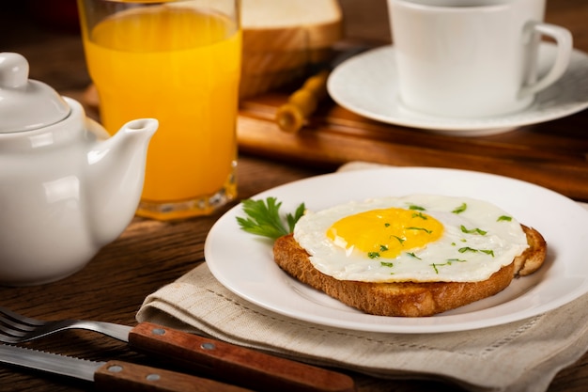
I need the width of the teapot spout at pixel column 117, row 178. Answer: approx. 2.5 cm
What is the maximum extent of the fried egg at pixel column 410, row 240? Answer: approx. 10.2 cm
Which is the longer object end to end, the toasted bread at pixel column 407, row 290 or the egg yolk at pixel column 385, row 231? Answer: the toasted bread
